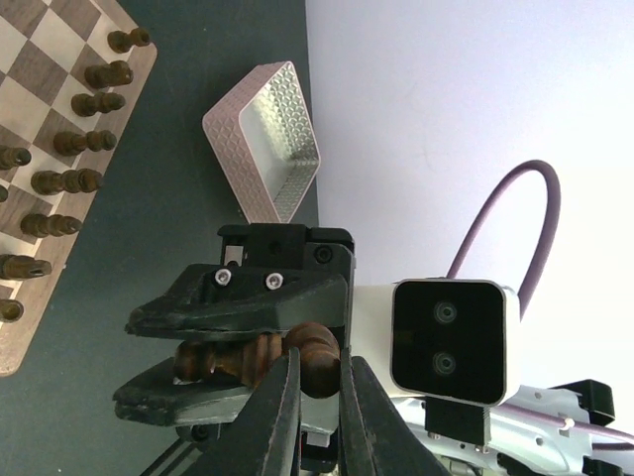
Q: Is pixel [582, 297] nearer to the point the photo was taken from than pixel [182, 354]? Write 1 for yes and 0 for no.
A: 0
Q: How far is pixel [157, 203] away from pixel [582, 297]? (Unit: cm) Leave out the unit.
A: 68.7
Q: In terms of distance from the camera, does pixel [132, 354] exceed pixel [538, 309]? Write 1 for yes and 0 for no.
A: 0
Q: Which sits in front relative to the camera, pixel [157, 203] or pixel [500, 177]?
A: pixel [157, 203]
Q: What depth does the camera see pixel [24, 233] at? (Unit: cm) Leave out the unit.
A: 25.6
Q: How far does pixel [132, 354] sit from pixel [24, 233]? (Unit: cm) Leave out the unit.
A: 16.2
